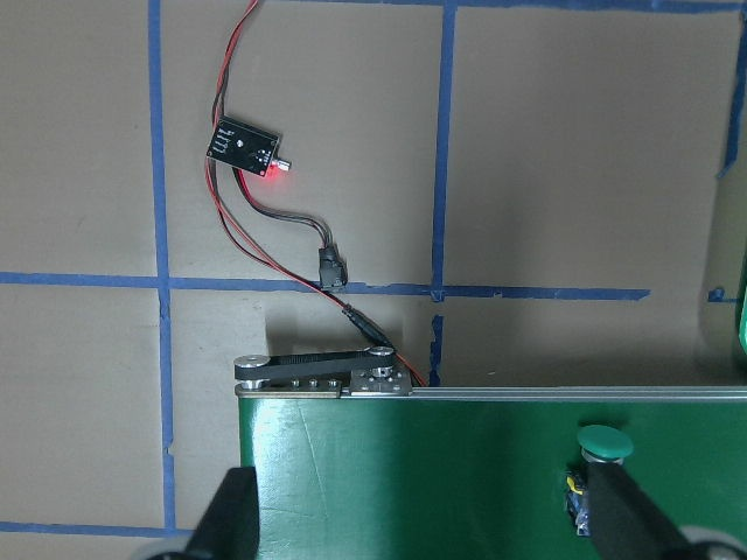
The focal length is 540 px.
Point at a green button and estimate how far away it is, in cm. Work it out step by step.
Position in the image: (605, 442)
Edge pixels: (579, 432), (630, 452)
Size in pixels = sqrt((630 - 579)**2 + (452 - 432)**2) = 55 px
Actual size ~ 4.2 cm
Depth = focal length * actual size / size in pixels = 540 * 4.2 / 55 = 41.2 cm
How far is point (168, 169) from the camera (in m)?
0.463
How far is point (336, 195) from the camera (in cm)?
46.6
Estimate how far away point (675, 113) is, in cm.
45.4
